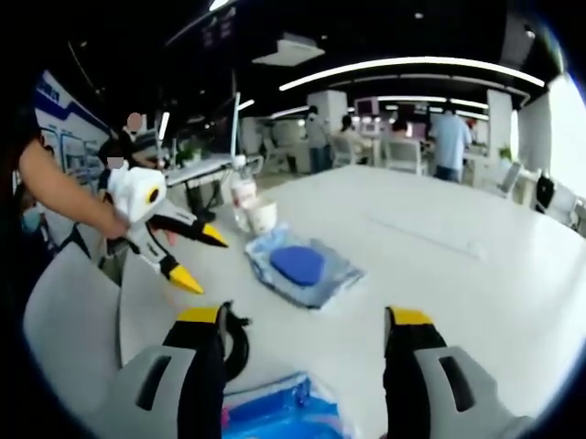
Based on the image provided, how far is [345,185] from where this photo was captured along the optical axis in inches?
28.55

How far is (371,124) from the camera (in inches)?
118.87

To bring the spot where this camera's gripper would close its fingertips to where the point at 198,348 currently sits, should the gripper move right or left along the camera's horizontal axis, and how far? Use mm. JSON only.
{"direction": "left", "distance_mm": 53}

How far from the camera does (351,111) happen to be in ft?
15.225

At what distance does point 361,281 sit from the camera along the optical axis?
0.276 meters

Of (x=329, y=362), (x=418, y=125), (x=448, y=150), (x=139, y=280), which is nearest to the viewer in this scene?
(x=329, y=362)

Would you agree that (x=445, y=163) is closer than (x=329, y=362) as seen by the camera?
No

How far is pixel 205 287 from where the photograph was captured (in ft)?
0.936

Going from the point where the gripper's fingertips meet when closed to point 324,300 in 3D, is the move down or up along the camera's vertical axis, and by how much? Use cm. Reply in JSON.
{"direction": "down", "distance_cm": 4.2}

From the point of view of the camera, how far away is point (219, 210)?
0.613 meters

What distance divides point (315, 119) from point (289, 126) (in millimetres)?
1689

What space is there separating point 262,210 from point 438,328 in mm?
350

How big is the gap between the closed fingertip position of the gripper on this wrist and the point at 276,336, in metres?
0.119

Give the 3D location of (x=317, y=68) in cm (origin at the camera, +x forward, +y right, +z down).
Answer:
(352.7, 36.8, -367.8)

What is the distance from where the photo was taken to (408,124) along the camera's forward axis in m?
2.575

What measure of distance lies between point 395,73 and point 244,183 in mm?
5316

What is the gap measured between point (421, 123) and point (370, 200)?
2.984m

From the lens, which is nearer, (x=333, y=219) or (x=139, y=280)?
(x=139, y=280)

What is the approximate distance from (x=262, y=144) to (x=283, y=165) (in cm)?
91.7

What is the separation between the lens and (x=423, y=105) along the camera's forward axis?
90.56 inches

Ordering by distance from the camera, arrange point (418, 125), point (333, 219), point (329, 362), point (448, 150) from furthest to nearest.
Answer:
point (418, 125) → point (448, 150) → point (333, 219) → point (329, 362)

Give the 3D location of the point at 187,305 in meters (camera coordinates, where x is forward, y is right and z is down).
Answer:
(0.246, -0.180, 0.131)

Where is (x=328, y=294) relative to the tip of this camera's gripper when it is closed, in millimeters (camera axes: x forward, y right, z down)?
(112, 23, 39)

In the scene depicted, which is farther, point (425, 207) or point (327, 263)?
point (425, 207)

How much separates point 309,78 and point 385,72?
198.7cm

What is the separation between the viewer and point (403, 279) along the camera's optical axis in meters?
0.263

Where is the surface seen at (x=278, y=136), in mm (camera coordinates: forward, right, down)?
(4646, -592, -2218)
